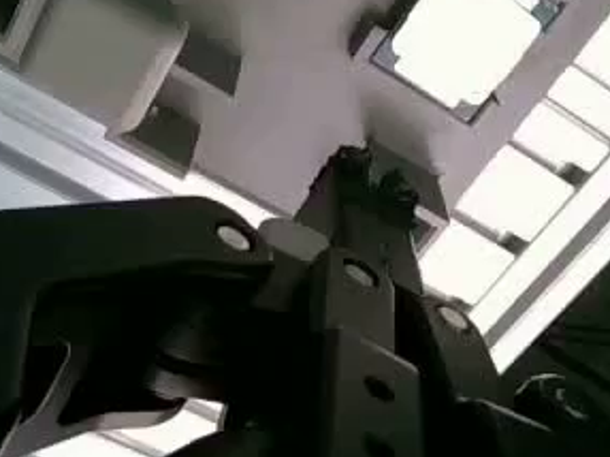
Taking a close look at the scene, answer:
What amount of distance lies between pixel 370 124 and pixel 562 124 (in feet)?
0.260

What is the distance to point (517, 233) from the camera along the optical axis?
1.232ft

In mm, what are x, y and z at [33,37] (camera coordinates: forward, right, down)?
(184, -59, -41)

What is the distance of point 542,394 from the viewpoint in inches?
4.76

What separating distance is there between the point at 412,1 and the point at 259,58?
2.44 inches

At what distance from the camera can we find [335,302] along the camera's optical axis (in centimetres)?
11.3

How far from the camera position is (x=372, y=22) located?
1.058ft

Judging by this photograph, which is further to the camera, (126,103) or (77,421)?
(126,103)

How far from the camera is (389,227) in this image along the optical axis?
15.8 cm

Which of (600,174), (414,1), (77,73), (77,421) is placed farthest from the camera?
(600,174)

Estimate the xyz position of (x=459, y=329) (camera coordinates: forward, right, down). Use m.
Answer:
(0.132, 0.024, 0.016)

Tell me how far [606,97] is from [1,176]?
254 millimetres

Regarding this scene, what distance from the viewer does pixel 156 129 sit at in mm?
321

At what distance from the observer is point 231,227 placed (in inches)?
4.73

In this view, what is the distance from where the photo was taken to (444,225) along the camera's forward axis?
31.9 centimetres

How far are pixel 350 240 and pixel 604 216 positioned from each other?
0.842ft

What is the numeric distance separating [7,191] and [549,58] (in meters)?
0.230

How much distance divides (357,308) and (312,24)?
22.6cm

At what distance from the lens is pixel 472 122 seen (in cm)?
32.8

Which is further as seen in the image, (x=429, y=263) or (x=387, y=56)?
(x=429, y=263)

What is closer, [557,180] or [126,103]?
[126,103]

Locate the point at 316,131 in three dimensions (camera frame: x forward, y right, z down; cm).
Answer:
(34.4, 0.5, -3.9)

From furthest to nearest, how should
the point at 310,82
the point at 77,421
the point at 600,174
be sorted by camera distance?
the point at 600,174, the point at 310,82, the point at 77,421
